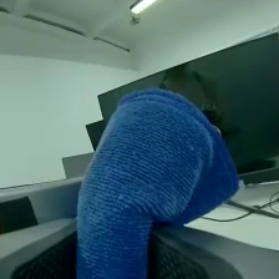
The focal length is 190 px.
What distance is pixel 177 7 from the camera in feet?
10.128

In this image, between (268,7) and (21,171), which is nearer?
(21,171)

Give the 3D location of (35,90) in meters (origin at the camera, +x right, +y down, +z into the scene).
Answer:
(-1.372, -0.650, 2.201)

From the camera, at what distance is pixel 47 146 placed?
218.3 centimetres

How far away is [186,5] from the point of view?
3052 mm

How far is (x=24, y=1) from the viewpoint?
1987 millimetres

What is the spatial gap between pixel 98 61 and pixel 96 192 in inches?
141.20

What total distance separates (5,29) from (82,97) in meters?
1.566

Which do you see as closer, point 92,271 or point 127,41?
point 92,271

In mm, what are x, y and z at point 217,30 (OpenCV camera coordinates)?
(1404, -1861, 2912)

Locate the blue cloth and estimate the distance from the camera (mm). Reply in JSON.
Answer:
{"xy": [138, 208], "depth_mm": 86}

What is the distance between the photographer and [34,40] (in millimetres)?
2336

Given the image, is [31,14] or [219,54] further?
[31,14]

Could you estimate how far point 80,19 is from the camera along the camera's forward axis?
116.32 inches

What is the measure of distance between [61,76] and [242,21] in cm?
305.7

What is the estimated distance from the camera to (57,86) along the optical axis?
248.1 centimetres

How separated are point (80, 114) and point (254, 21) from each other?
123.84 inches

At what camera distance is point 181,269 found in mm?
73
